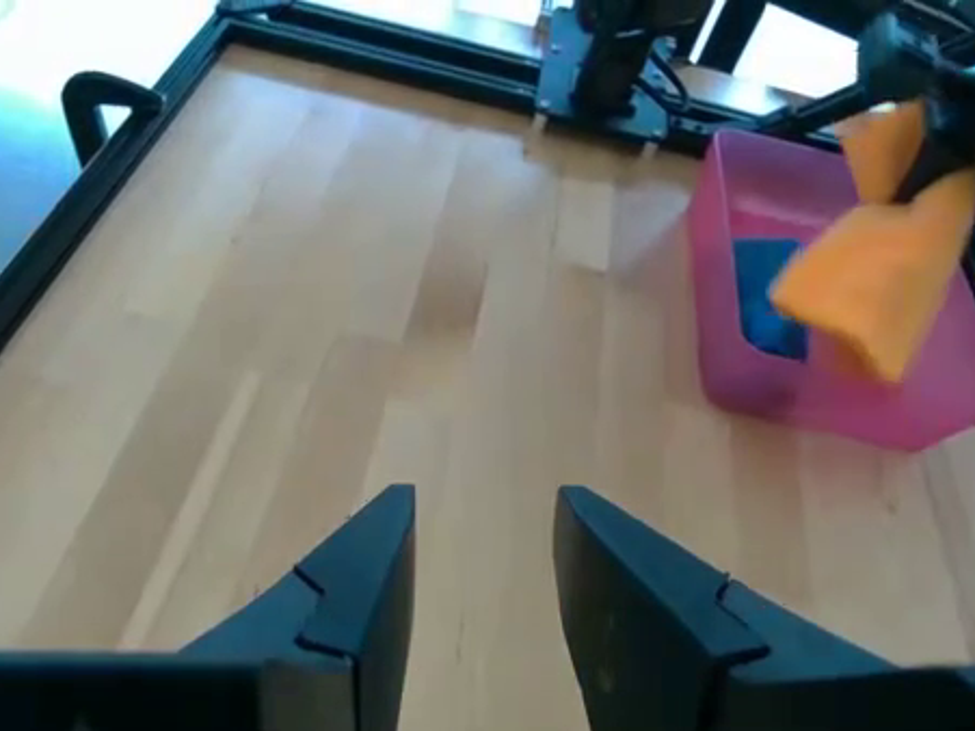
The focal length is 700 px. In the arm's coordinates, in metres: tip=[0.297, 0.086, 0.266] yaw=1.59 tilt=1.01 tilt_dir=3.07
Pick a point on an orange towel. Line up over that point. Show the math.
Orange towel: at (880, 275)
Going straight down, the gripper lands: below the image
Offset right in the image: about 0.289 m
Offset up in the image: about 0.262 m
Image right, in the arm's axes = (cos(yaw), sin(yaw)) = (cos(1.59), sin(1.59)) = (-0.019, 1.000)
Image up, in the arm's axes = (-sin(yaw), cos(yaw)) = (-1.000, -0.019)
Move = offset right * image right + offset up * image up = 0.289 * (-0.019, 1.000) + 0.262 * (-1.000, -0.019) = (-0.267, 0.284) m
Goal = tip + move = (0.297, 0.086) + (-0.267, 0.284) = (0.030, 0.370) m
Length of the move = sqrt((-0.267)^2 + 0.284^2) = 0.390 m
Lined up before the move (within 0.02 m)? 0.390 >= 0.02, so no
